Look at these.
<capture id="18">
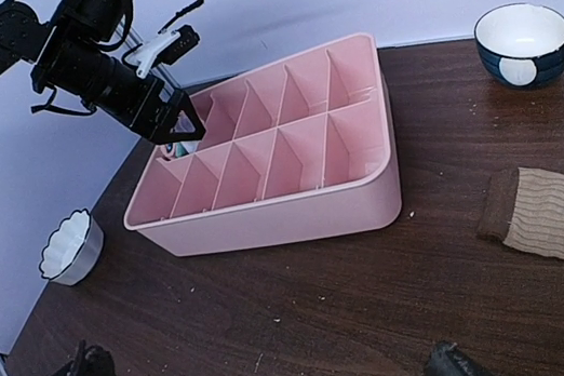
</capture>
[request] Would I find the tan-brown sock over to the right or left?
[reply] right
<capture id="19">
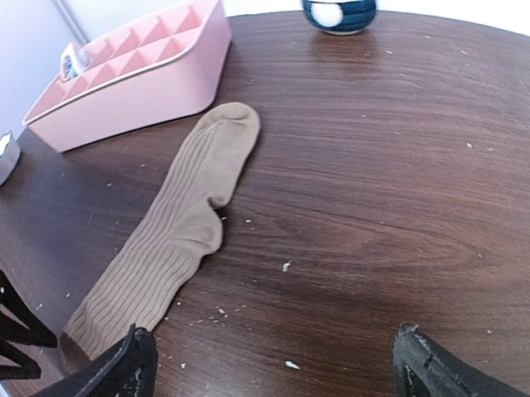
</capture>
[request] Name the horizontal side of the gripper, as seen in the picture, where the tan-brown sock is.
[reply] left
